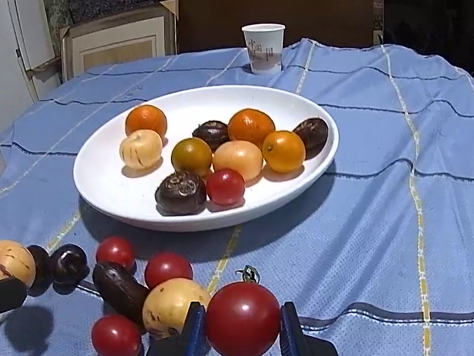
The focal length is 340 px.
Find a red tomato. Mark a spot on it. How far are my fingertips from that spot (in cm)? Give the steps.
Where the fingertips would meet: pixel (245, 320), depth ≈ 12.9 cm
Red tomato: pixel (244, 320), depth ≈ 11.5 cm
Ahead = object depth - fingertip depth = 11.5 - 12.9 = -1.4 cm
Right of the fingertips ≈ 0.0 cm
Down from the fingertips ≈ -0.4 cm
Straight-line distance = √(ahead² + right² + down²) = √((-1.4)² + 0.0² + (-0.4)²) = 1.5 cm
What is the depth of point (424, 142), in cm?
32.0
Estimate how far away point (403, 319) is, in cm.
18.8
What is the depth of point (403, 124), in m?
0.373
